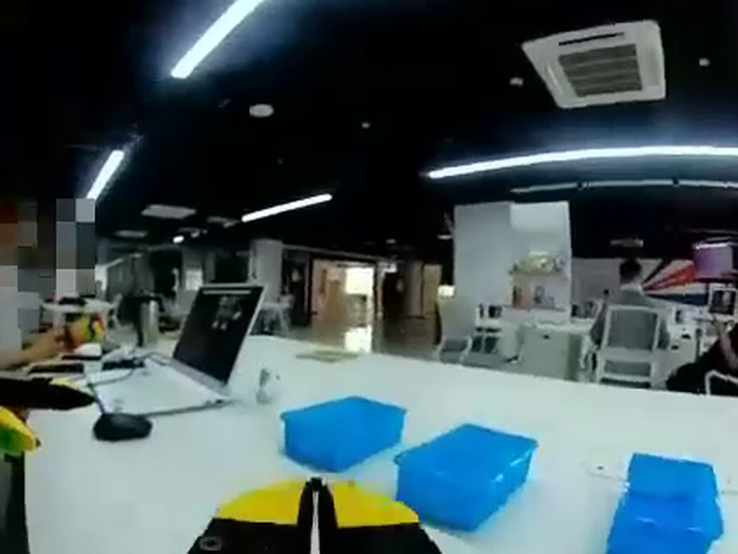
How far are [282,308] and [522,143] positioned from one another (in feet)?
11.61

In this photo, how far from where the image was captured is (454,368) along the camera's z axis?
1.13 metres

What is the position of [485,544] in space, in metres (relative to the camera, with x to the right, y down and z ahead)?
(0.121, 0.243, 0.270)

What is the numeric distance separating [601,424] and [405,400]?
430mm

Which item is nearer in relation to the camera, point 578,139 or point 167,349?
point 167,349

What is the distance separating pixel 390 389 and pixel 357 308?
401.9 cm

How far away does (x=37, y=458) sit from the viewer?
0.29 meters

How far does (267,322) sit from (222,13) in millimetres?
3851

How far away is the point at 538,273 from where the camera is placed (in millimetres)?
3850

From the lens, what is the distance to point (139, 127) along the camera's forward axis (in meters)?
3.02

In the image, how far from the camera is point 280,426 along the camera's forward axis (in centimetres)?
57.6

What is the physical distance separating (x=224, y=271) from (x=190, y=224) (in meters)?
0.84

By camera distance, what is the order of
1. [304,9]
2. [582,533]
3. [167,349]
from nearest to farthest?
[582,533], [167,349], [304,9]

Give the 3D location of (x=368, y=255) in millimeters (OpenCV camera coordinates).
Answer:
(-9, -286, 5026)

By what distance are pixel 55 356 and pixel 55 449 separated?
79.8 centimetres

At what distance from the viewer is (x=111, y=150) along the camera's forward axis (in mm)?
3258

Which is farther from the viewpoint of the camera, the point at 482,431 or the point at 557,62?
the point at 557,62

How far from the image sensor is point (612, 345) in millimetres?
2154

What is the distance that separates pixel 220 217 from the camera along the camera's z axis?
475.3 centimetres

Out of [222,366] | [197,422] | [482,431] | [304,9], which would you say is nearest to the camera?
[482,431]

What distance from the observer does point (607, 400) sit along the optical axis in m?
0.73

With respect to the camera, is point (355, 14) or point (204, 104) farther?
point (204, 104)

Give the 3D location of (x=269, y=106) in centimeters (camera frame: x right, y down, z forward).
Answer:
(-83.5, -154.6, 299.5)
